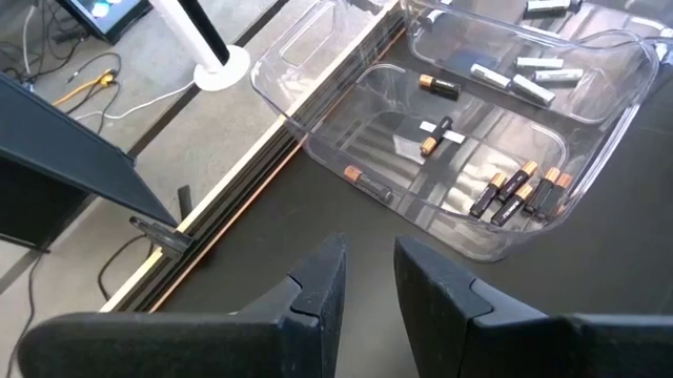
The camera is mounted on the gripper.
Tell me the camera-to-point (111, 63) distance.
199.7 cm.
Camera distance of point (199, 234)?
It's 33.3 cm away.
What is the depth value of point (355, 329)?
It's 28.1 cm away.
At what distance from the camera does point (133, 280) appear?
I'd say 32.5 cm.
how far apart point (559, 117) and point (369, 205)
Just about 19.7 cm.
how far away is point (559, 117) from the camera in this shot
Estimated at 31.7 cm.
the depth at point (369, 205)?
Around 32.6 cm.
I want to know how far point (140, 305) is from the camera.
It's 32.4 cm away.
